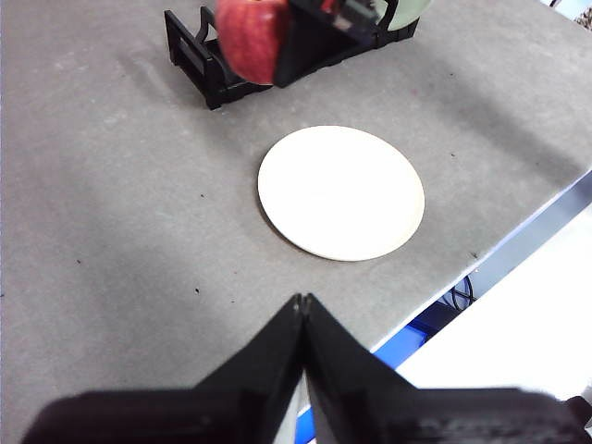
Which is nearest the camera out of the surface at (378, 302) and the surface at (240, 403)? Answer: The surface at (240, 403)
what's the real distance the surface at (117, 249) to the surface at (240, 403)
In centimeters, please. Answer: Roughly 43.1 centimetres
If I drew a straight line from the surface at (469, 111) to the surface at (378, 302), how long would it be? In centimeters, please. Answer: Roughly 36.4 centimetres
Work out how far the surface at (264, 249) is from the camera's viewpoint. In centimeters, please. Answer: Roughly 46.7 centimetres
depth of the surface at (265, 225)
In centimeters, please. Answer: Roughly 48.5 centimetres
